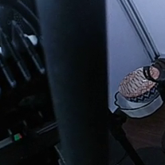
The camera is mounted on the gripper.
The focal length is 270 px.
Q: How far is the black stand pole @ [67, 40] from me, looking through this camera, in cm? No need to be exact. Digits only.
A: 4
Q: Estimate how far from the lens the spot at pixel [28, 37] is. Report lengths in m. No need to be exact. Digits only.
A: 0.09
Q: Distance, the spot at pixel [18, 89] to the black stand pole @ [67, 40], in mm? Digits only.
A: 49
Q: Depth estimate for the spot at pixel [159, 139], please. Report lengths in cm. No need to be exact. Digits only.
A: 59
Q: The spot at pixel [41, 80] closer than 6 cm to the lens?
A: no
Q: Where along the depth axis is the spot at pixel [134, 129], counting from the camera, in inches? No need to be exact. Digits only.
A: 26
